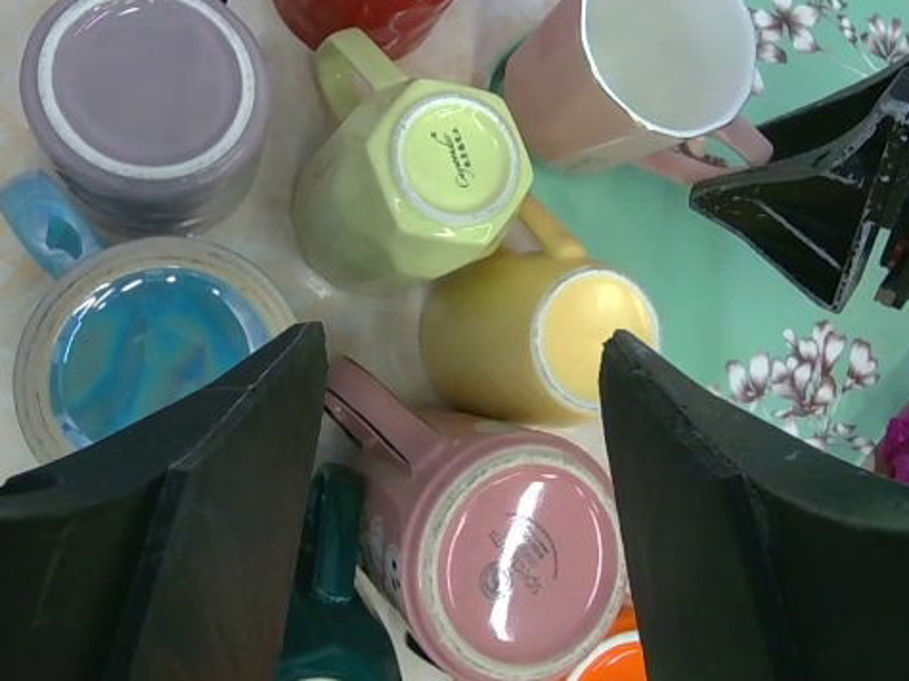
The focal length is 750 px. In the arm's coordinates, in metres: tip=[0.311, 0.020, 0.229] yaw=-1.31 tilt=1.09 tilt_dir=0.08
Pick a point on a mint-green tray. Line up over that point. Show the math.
Mint-green tray: at (823, 375)
Spot straight below the gripper: (310, 377)
Error right in the picture ≈ 0.301 m
Error up in the picture ≈ 0.004 m
Picture right, in the arm's axes = (cos(yaw), sin(yaw)) = (cos(-1.31), sin(-1.31)) = (0.258, -0.966)
Picture up, in the arm's axes = (-sin(yaw), cos(yaw)) = (0.966, 0.258)
Move = error right * picture right + error up * picture up = 0.301 * (0.258, -0.966) + 0.004 * (0.966, 0.258) = (0.082, -0.290) m
Goal = tip + move = (0.311, 0.020) + (0.082, -0.290) = (0.393, -0.270) m
Length of the move = sqrt(0.082^2 + (-0.290)^2) = 0.301 m
Already lined up (within 0.02 m)? 0.301 >= 0.02, so no
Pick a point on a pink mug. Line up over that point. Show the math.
Pink mug: at (492, 548)
Spot straight below the gripper: (310, 377)
Error right in the picture ≈ 0.048 m
Error up in the picture ≈ -0.058 m
Picture right, in the arm's axes = (cos(yaw), sin(yaw)) = (cos(-1.31), sin(-1.31)) = (0.258, -0.966)
Picture up, in the arm's axes = (-sin(yaw), cos(yaw)) = (0.966, 0.258)
Move = error right * picture right + error up * picture up = 0.048 * (0.258, -0.966) + (-0.058) * (0.966, 0.258) = (-0.044, -0.061) m
Goal = tip + move = (0.311, 0.020) + (-0.044, -0.061) = (0.267, -0.041) m
Length of the move = sqrt((-0.044)^2 + (-0.061)^2) = 0.075 m
Already lined up (within 0.02 m)? 0.075 >= 0.02, so no
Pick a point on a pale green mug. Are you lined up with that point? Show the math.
Pale green mug: at (416, 186)
Spot straight below the gripper: (310, 377)
Error right in the picture ≈ 0.019 m
Error up in the picture ≈ 0.062 m
Picture right, in the arm's axes = (cos(yaw), sin(yaw)) = (cos(-1.31), sin(-1.31)) = (0.258, -0.966)
Picture up, in the arm's axes = (-sin(yaw), cos(yaw)) = (0.966, 0.258)
Move = error right * picture right + error up * picture up = 0.019 * (0.258, -0.966) + 0.062 * (0.966, 0.258) = (0.065, -0.002) m
Goal = tip + move = (0.311, 0.020) + (0.065, -0.002) = (0.376, 0.018) m
Length of the move = sqrt(0.065^2 + (-0.002)^2) = 0.065 m
Lined up (within 0.02 m)? 0.065 >= 0.02, so no
